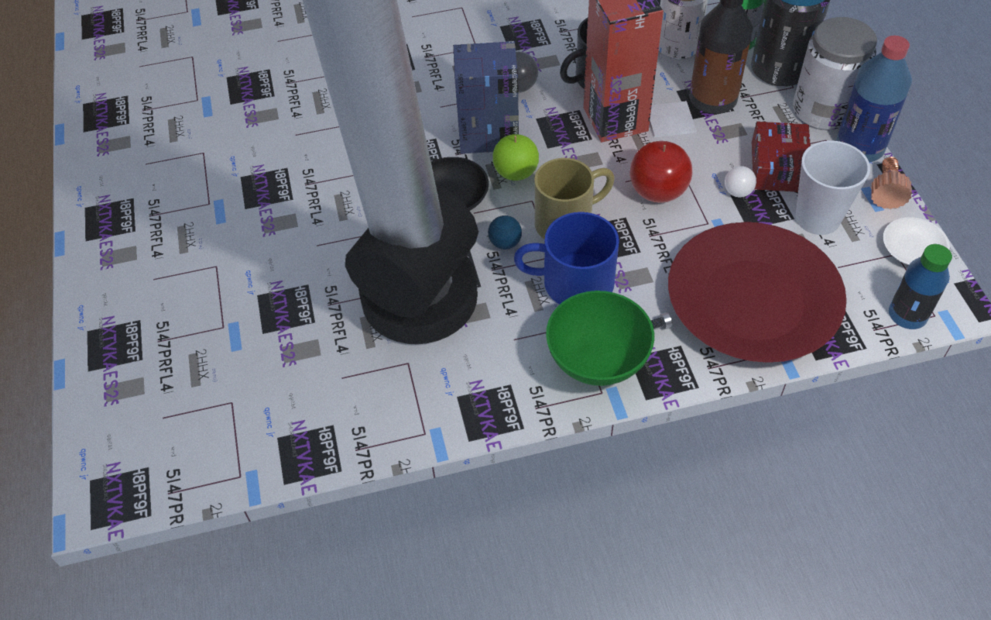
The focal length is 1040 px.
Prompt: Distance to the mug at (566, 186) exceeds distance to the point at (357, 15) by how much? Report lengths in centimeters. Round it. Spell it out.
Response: forty-three centimetres

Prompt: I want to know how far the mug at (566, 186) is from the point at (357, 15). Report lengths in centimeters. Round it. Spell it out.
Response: forty-nine centimetres

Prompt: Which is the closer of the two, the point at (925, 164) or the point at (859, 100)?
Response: the point at (859, 100)

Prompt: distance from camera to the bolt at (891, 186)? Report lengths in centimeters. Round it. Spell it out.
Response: one hundred thirty centimetres

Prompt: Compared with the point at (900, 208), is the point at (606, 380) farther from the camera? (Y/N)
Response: N

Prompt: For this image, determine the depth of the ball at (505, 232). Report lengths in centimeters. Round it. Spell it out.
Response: one hundred twenty-eight centimetres

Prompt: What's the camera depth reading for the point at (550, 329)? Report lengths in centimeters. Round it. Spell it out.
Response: one hundred nineteen centimetres

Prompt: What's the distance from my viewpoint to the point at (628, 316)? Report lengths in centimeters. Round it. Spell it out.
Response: one hundred twenty-one centimetres

